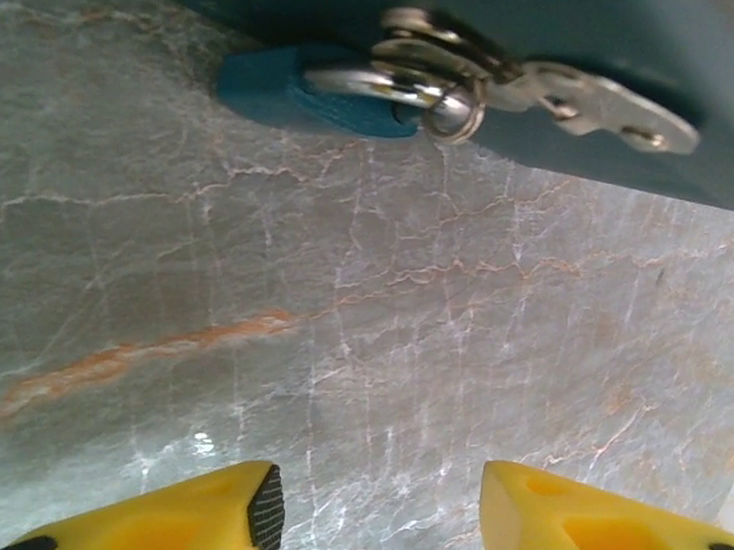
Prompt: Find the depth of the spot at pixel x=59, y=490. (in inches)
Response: approx. 3.8 inches

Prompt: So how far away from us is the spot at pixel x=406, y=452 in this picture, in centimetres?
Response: approx. 15.6 centimetres

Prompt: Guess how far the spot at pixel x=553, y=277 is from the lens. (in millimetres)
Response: approx. 171 millimetres

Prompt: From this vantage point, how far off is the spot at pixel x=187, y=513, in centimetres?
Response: approx. 7.0 centimetres

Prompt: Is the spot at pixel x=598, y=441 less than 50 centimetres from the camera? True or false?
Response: true

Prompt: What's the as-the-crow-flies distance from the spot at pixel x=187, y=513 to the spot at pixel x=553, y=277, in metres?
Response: approx. 0.136 metres

